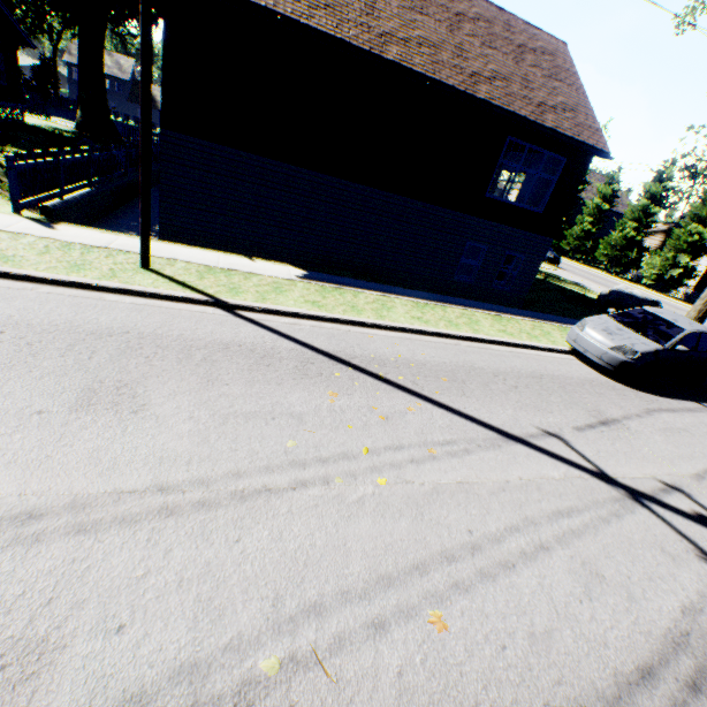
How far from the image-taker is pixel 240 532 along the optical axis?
3067 millimetres

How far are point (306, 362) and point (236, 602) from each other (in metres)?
3.74

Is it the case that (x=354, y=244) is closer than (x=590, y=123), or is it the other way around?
(x=354, y=244)

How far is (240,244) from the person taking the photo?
41.8ft

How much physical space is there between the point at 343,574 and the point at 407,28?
1555 cm

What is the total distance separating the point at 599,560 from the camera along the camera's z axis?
12.4 ft

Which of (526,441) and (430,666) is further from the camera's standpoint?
(526,441)

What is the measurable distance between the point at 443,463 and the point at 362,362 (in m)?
2.47

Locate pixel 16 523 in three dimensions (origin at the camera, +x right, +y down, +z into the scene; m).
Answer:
(-2.46, 1.24, 2.70)

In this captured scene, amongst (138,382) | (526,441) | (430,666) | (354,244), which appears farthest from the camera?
(354,244)

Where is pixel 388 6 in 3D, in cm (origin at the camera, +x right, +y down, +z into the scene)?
(116, -1140, 1223)

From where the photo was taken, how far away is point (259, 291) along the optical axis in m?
7.93

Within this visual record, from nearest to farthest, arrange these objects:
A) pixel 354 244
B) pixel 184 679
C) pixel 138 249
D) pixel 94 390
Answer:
pixel 184 679, pixel 94 390, pixel 138 249, pixel 354 244

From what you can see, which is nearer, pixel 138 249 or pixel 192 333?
pixel 192 333

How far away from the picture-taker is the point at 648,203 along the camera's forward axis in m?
37.6

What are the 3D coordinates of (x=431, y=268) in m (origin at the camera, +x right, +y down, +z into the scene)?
(3.18, -3.45, 15.10)

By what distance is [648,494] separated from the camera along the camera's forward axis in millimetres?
5079

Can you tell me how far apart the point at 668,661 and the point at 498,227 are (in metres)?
14.6

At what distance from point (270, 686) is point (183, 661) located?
21.6 inches

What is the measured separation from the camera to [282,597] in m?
2.70

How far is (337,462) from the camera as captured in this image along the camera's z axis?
13.4ft

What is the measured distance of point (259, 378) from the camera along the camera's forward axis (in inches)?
204

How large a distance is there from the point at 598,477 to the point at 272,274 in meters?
7.78
